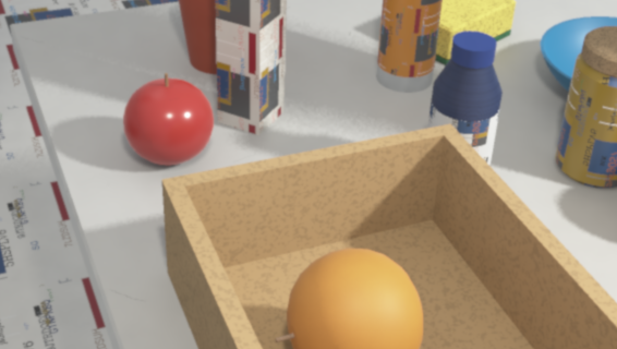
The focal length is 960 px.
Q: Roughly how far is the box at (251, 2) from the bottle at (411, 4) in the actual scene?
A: 15.0 centimeters
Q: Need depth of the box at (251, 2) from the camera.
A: 69.9 centimeters
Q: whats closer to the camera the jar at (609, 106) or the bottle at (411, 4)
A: The jar
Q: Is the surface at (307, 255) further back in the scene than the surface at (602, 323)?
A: Yes
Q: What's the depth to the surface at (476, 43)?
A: 64.4 centimeters
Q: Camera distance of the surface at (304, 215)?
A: 63.1 centimeters
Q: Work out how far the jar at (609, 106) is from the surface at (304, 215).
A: 23.4 centimeters
